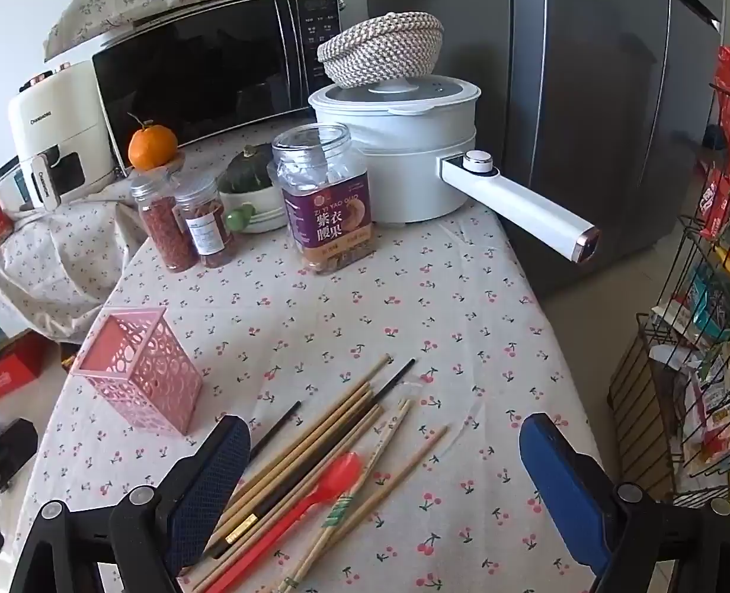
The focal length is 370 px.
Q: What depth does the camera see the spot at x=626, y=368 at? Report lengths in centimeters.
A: around 49.4 centimeters
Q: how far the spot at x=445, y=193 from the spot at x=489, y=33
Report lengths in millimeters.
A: around 302 millimeters
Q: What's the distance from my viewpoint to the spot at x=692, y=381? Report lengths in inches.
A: around 11.4 inches
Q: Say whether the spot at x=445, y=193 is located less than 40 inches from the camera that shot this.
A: yes
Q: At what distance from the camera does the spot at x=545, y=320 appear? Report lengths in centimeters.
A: around 35.8 centimeters
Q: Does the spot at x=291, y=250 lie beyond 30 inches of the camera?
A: no
